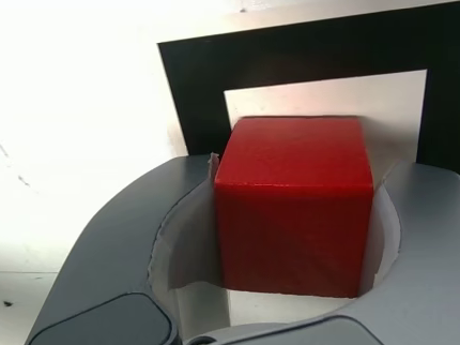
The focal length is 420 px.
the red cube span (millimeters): 55
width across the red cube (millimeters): 39
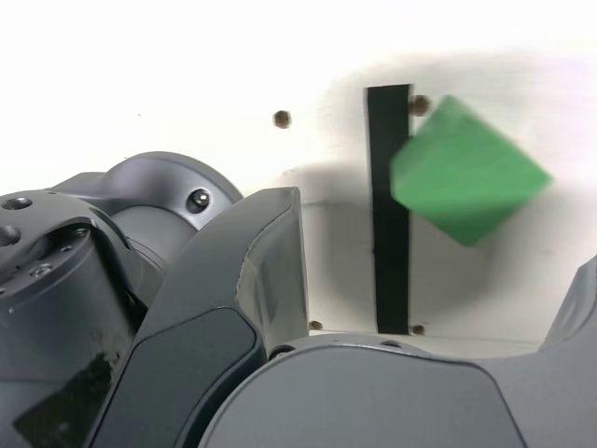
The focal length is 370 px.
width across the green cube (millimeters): 50
